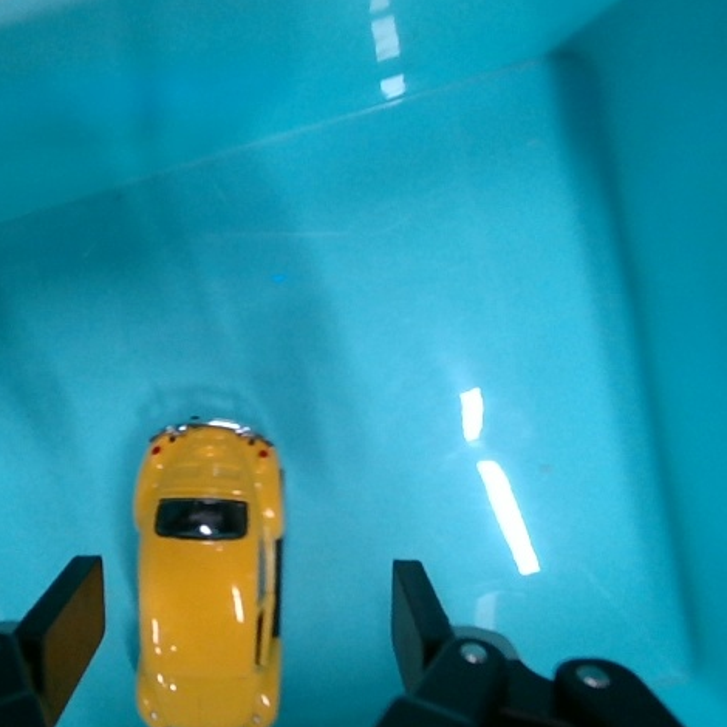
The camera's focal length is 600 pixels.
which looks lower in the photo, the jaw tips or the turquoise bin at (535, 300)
The jaw tips are lower in the photo.
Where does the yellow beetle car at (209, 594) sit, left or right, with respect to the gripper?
It's left for the yellow beetle car at (209, 594).
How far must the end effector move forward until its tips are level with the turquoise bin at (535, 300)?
0.037 m more.
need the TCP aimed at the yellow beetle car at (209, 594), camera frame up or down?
I'd say down.
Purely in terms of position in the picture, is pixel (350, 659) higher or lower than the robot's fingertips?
Pixel (350, 659) is lower in the picture.
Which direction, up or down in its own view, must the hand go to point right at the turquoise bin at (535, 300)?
Up, in its own frame.
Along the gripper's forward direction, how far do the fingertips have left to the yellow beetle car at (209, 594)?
0.017 m ahead.
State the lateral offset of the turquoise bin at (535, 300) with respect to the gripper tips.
About 0.090 m right, I think.
